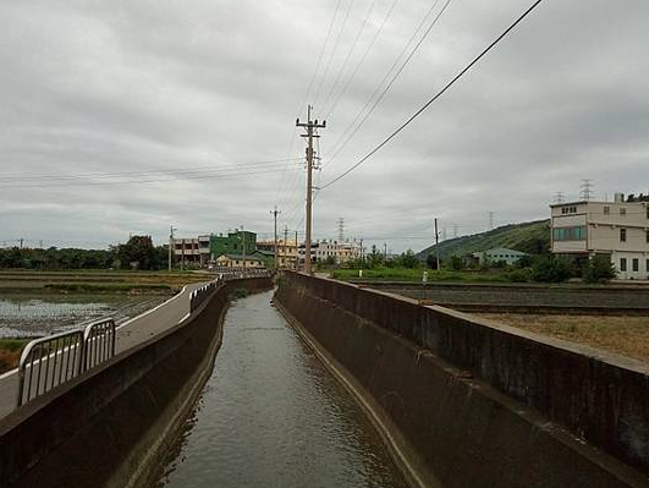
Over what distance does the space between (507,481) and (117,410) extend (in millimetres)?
4814

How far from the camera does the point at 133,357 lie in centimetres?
831

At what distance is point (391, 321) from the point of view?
468 inches

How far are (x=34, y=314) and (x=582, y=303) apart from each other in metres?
29.8

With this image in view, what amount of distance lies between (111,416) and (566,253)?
6463 cm

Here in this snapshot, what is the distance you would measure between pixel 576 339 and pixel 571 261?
52799 mm

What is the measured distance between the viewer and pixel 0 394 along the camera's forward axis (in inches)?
375

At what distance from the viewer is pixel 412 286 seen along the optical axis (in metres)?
31.5

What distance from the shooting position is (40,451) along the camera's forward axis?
4.51 meters

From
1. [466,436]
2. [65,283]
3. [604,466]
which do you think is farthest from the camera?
[65,283]

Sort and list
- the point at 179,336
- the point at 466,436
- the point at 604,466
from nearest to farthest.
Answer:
1. the point at 604,466
2. the point at 466,436
3. the point at 179,336

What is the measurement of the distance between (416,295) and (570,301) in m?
7.55

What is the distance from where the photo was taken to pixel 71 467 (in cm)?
506

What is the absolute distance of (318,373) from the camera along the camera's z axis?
1506cm

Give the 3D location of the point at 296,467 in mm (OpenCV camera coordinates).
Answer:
(-396, 3144, 7731)

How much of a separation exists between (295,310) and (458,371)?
23848mm

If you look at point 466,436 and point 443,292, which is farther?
point 443,292

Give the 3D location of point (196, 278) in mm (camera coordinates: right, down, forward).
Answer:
(-15854, 4252, 67944)

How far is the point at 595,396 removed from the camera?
428 centimetres

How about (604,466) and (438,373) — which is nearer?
(604,466)

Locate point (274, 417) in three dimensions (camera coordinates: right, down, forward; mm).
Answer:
(-937, 3244, 10275)

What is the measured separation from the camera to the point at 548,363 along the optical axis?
16.7ft

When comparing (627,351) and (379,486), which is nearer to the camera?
(379,486)
